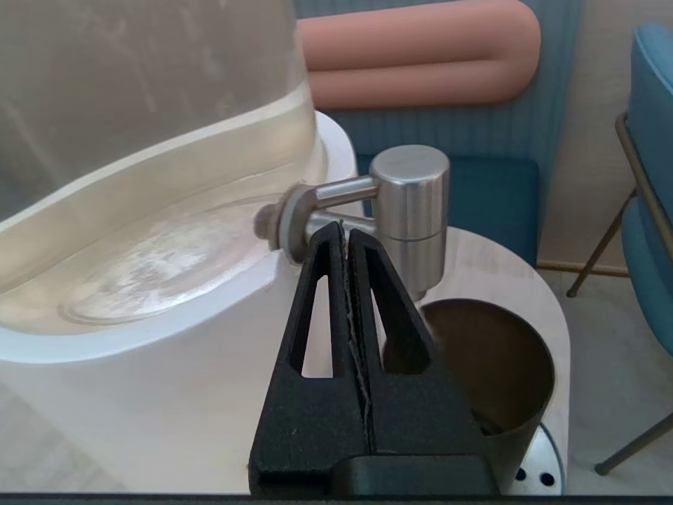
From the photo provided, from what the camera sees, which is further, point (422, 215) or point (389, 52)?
point (389, 52)

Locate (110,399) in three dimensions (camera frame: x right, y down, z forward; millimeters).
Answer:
(-88, 57, 169)

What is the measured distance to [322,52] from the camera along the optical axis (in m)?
1.06

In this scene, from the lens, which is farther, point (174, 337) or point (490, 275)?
point (490, 275)

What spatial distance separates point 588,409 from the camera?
105.9cm

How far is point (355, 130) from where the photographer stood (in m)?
1.21

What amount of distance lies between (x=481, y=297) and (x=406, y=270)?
30.4 cm

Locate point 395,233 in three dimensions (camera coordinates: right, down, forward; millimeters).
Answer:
(22, -7, 179)

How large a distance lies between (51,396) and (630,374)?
4.092 feet

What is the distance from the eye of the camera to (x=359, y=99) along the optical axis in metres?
1.11

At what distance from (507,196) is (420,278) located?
3.114 feet

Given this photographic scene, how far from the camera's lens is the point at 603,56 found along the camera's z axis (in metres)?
0.96

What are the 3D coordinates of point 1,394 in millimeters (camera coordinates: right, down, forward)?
(-371, 157, 471)

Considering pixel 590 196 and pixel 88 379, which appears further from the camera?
pixel 590 196

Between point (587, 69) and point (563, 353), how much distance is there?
81.1cm

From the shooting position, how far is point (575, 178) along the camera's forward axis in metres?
1.15

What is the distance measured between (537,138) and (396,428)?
1138 millimetres

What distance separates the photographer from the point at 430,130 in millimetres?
1147

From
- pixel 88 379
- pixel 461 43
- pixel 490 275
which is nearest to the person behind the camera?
pixel 88 379

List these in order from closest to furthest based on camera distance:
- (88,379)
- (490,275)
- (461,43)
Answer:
(88,379), (490,275), (461,43)

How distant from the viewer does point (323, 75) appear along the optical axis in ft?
3.62

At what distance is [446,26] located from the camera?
94.8 cm

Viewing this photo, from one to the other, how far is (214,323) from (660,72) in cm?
72.0
